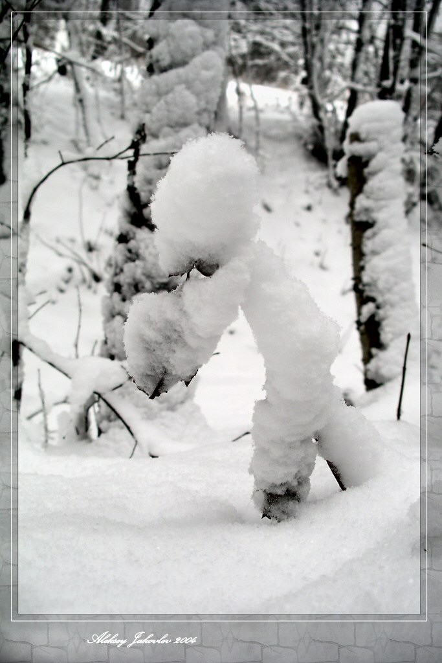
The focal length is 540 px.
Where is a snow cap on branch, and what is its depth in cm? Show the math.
Location: (206, 205)
Edge pixels: (182, 273), (227, 135)
Size in the image = √((227 - 182)² + (273 - 135)²) = 145 px
Physical size ≈ 18.0 cm
Distance = focal length · physical size / size in the image = 540 · 18.0 / 145 = 67.0 cm
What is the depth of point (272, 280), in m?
0.729
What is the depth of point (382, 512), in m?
0.781
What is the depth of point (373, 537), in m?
0.740
